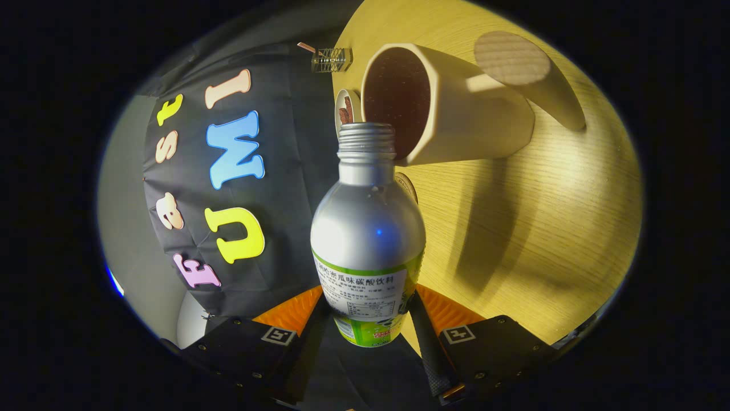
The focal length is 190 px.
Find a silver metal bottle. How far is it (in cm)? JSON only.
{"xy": [368, 228], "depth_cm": 8.0}
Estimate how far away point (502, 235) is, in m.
0.163
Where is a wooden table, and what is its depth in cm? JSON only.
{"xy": [513, 228], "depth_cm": 14.7}
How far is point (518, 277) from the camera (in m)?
0.143
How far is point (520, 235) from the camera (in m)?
0.139
